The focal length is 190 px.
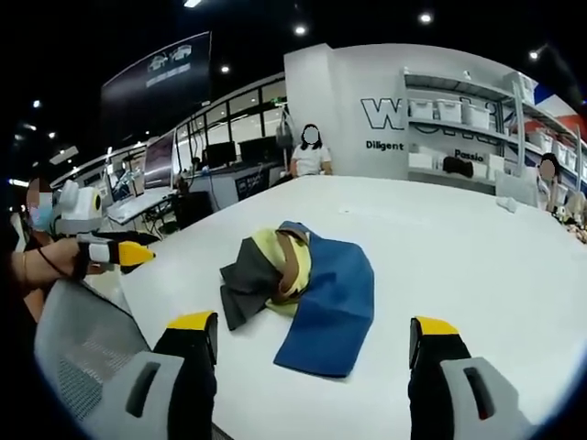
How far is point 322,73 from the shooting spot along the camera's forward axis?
199.0cm

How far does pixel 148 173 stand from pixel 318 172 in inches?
75.20

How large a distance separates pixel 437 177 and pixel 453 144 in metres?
0.587

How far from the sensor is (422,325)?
0.079 metres

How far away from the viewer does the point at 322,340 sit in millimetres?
206

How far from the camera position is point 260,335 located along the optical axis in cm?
22.4

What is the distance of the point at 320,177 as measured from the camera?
3.791ft

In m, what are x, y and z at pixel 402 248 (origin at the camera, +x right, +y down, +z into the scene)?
(0.207, 0.039, 0.374)

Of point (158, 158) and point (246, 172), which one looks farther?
point (246, 172)

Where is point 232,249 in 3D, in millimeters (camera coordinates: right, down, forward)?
(-171, 46, 437)

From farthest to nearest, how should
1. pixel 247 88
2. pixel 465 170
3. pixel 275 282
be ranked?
1. pixel 247 88
2. pixel 465 170
3. pixel 275 282

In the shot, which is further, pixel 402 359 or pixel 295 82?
pixel 295 82

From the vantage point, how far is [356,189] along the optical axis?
2.751ft

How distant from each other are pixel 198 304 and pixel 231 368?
0.459 feet

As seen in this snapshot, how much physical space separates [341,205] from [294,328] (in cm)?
48.9

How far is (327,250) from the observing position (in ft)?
1.040

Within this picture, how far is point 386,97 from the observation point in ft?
6.488

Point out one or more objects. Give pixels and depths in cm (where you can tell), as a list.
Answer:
- flat blue rectangle [330, 293]: 24.8 cm
- white table [477, 247]
